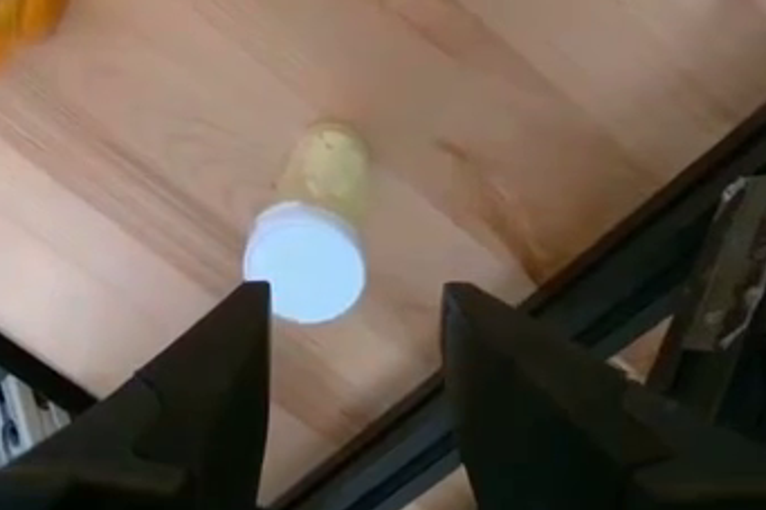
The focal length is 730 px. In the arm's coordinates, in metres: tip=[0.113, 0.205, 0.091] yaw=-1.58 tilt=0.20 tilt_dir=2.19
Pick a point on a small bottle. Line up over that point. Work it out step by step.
Small bottle: pixel (306, 250)
Spot straight below the gripper: (397, 87)
Error right in the picture ~ -0.015 m
Error up in the picture ~ -0.014 m
Picture right, in the arm's axes = (cos(yaw), sin(yaw)) = (cos(-1.58), sin(-1.58)) = (-0.009, -1.000)
Picture up, in the arm's axes = (-sin(yaw), cos(yaw)) = (1.000, -0.009)
Move = error right * picture right + error up * picture up = -0.015 * (-0.009, -1.000) + (-0.014) * (1.000, -0.009) = (-0.014, 0.015) m
New position = tip + move = (0.113, 0.205) + (-0.014, 0.015) = (0.099, 0.220) m
Distance to move = sqrt((-0.014)**2 + 0.015**2) = 0.021 m
Lined up before the move (within 0.02 m)? 0.021 >= 0.02, so no
